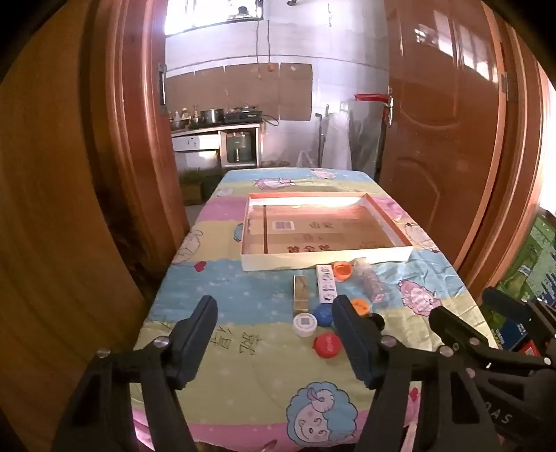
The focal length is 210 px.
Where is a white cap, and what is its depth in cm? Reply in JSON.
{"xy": [304, 322], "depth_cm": 24.3}
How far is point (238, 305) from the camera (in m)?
0.278
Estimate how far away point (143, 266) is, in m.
0.281
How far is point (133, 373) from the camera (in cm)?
5.5
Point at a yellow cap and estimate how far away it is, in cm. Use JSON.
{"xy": [361, 305], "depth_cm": 25.9}
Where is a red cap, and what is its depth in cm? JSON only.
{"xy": [327, 344], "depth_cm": 21.8}
